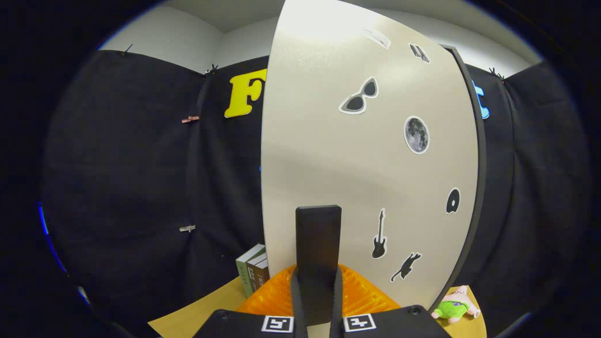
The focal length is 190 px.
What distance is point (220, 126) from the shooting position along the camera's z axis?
86.9cm

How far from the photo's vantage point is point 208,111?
35.25 inches

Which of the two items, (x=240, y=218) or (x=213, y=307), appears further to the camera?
(x=240, y=218)

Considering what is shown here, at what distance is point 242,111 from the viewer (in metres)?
0.836

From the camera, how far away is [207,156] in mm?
871

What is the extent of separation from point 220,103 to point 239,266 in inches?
33.90

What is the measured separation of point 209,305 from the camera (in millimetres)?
447

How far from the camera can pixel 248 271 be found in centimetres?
49.5

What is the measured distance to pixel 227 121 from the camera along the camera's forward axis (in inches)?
33.76

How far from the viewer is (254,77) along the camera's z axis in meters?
0.826

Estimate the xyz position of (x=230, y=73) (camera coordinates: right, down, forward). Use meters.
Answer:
(-0.395, -0.610, 0.875)

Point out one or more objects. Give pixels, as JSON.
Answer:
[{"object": "orange ribbed basket", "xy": [362, 296]}, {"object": "small pink-and-green plush toy", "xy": [456, 306]}, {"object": "wooden table", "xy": [198, 316]}]

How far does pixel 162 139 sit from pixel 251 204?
58.3 cm

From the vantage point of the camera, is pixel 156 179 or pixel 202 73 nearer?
pixel 156 179

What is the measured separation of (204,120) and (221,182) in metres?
0.400

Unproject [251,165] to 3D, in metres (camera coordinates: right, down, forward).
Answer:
(-0.217, -0.019, 0.817)

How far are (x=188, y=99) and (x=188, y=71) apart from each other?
22.4cm

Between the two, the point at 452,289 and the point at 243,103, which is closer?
the point at 452,289
